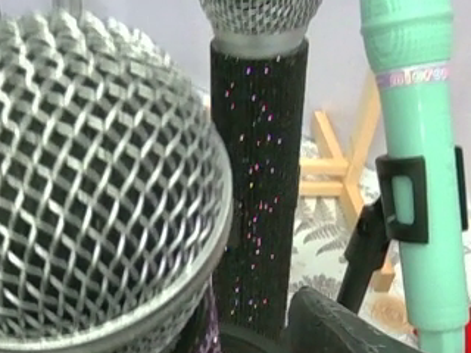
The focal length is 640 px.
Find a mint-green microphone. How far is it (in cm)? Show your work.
Location: (406, 3)
Edge pixels: (381, 158), (457, 152)
Size in the image = √((457 − 381)² + (158 − 152)²) = 76 px
True size ≈ 3.8 cm
Distance from the camera = focal length × true size ÷ size in the image = 640 × 3.8 ÷ 76 = 32.0 cm
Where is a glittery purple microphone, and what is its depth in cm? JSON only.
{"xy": [55, 165], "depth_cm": 7.6}
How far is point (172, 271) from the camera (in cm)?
8.6
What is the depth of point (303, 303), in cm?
13.2
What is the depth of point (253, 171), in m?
0.270
